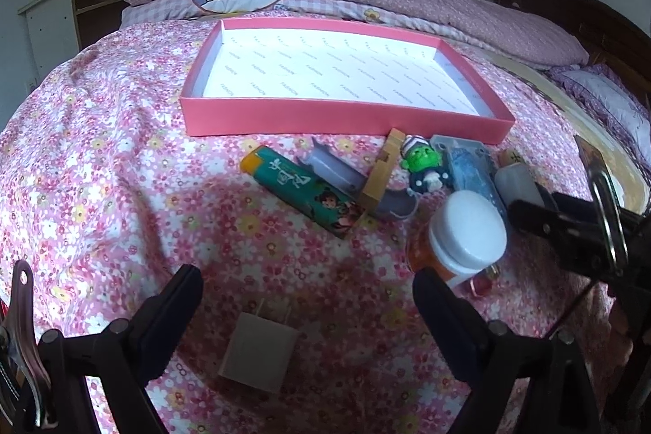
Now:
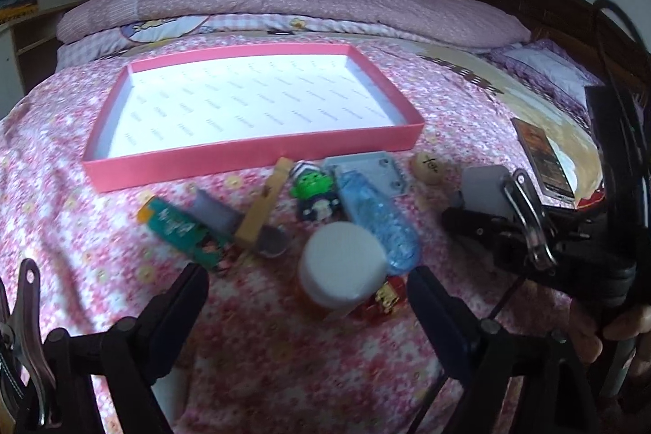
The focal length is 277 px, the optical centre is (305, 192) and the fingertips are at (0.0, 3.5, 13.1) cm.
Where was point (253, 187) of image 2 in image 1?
[365, 152]
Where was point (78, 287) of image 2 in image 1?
[158, 231]
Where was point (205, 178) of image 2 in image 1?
[315, 137]
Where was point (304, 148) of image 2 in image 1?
[412, 124]
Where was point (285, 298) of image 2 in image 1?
[401, 264]
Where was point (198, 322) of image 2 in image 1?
[308, 282]
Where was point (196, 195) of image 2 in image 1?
[308, 151]
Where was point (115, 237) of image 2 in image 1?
[210, 183]
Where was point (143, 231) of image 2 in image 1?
[245, 180]
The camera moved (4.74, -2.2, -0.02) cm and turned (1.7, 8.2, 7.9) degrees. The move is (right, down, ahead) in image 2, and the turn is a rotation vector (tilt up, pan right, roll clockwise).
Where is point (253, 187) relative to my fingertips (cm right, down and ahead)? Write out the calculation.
In image 1: (365, 152)
Lens distortion: small
Corrected for the turn = (365, 152) rotated by (-1.7, -8.2, -7.9) degrees = (319, 156)
Disparity in x = 319 - 253 = 66 px
Pixels from centre = 319 - 305 = 14 px
Depth = (focal length * move right - pixels from centre * move ahead) / disparity = (277 * 4.74 - 14 * (-0.02)) / 66 = (1312.98 - (-0.28)) / 66 = 1313.26 / 66 = 19.9 cm
Right of the camera = (x - centre x) * depth / focal length = (253 - 305) * 19.9 / 277 = -3.7 cm
Down from the camera = (y - centre y) * depth / focal length = (187 - 192) * 19.9 / 277 = -0.4 cm
Offset = (right, down, depth) - fingertips = (-3.7, -0.4, 19.9) - (0.0, 3.5, 13.1) = (-3.7, -3.9, 6.8) cm
Is that point where the fingertips would close? no
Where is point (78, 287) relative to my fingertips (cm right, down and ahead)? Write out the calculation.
In image 1: (158, 231)
Lens distortion: too large to triangulate
Estimated depth: about 12.3 cm
Right of the camera: about -14.4 cm
Down from the camera: about 6.0 cm
Offset = (right, down, depth) - fingertips = (-14.4, 6.0, 12.3) - (0.0, 3.5, 13.1) = (-14.4, 2.5, -0.8) cm
Is that point where the fingertips would close? no
